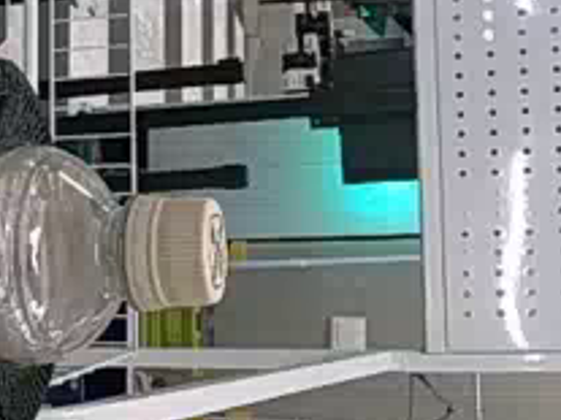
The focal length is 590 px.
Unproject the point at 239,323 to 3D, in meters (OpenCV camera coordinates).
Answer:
(-0.151, 0.419, 2.136)

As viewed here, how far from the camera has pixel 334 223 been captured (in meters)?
2.176

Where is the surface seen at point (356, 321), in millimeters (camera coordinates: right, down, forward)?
(264, 393, 2063)

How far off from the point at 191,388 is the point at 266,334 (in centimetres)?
184.4

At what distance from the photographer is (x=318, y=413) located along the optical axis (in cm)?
203.9

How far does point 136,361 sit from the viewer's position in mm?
478

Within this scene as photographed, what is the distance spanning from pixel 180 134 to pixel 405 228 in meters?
0.926

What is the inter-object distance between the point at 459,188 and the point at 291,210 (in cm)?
172.8

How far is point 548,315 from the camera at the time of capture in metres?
0.460

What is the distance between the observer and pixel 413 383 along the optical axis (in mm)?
2003

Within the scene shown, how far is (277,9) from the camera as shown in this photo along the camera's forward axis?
6.994 metres

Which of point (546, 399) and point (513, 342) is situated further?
point (546, 399)

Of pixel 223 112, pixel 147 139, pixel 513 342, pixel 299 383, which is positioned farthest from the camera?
pixel 147 139

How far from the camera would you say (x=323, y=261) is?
186.5cm

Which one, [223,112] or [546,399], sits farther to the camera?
[546,399]

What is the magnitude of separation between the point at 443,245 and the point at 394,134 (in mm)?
1021

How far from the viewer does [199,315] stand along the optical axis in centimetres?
184.0

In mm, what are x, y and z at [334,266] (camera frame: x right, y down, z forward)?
(191, 206, 2113)

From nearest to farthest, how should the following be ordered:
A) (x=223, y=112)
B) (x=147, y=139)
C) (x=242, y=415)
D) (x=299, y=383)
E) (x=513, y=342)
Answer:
(x=299, y=383) → (x=513, y=342) → (x=223, y=112) → (x=242, y=415) → (x=147, y=139)

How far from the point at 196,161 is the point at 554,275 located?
1.902m

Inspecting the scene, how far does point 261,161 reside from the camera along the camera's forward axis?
2.241 meters

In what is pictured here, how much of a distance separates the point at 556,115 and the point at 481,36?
86mm

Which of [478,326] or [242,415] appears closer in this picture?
[478,326]
